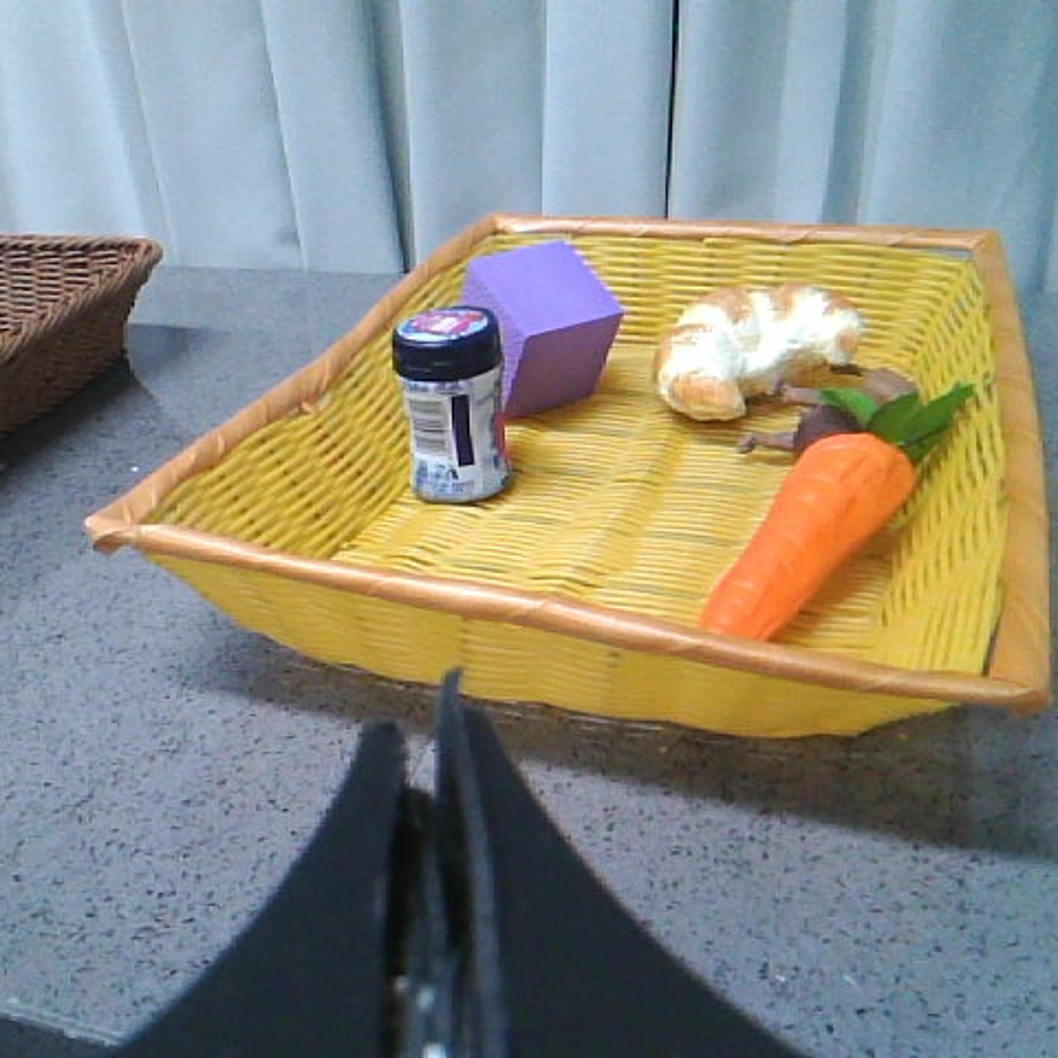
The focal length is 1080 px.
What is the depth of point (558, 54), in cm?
72.4
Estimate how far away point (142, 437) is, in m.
0.599
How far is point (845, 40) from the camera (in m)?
0.679
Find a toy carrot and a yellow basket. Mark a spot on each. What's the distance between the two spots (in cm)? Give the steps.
Toy carrot: pixel (860, 446), depth ≈ 40.5 cm
Yellow basket: pixel (948, 629), depth ≈ 32.5 cm
Gap in the image plane ≈ 5.9 cm
Depth gap = 40.5 - 32.5 = 8.0 cm
Total distance = sqrt(gap in the image plane^2 + depth gap^2) = sqrt(5.9^2 + 8.0^2) = 9.9 cm
